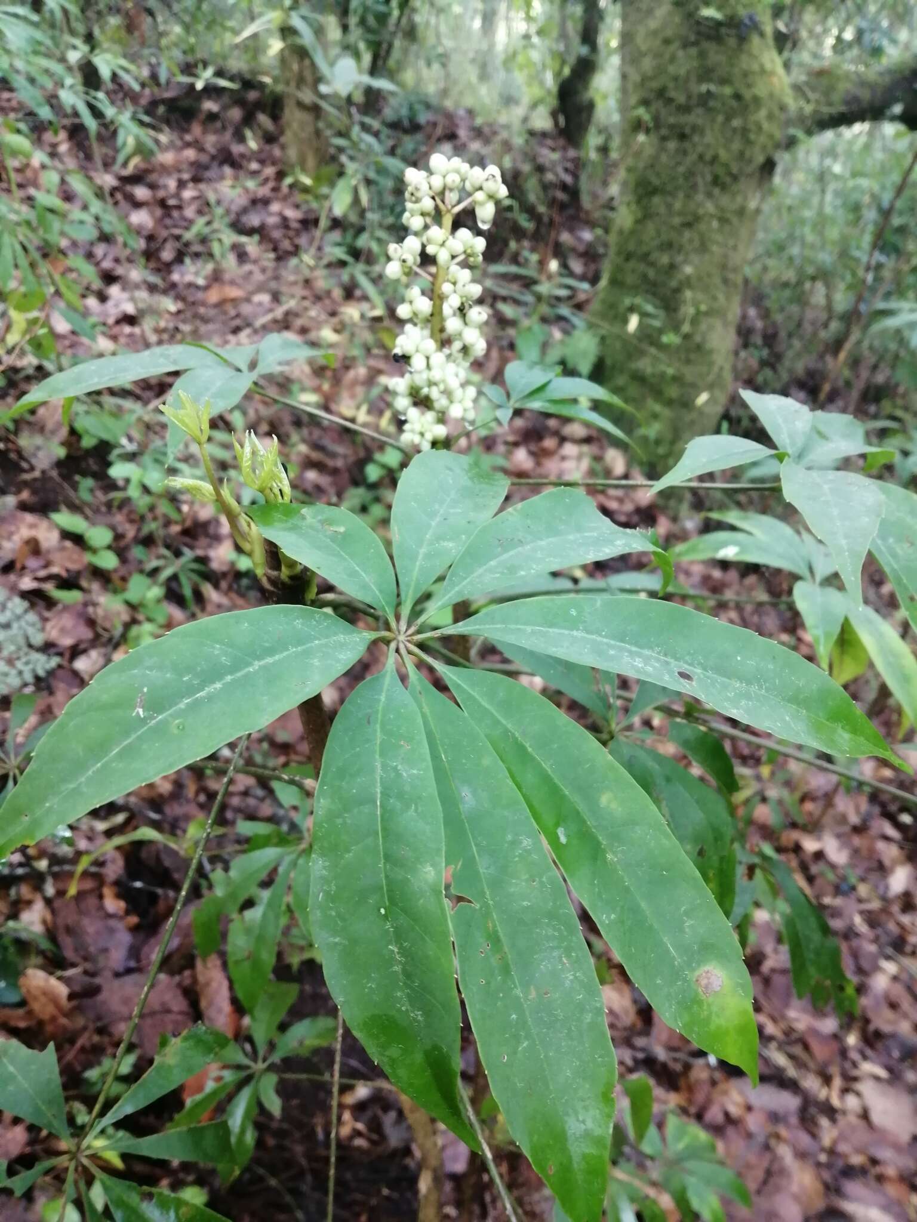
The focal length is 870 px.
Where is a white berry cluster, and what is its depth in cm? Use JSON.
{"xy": [446, 299], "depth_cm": 46.6}
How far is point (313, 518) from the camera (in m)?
0.34
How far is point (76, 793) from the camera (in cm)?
25.5
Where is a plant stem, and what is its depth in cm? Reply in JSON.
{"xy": [162, 944], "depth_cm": 35.8}
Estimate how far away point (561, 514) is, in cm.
36.9
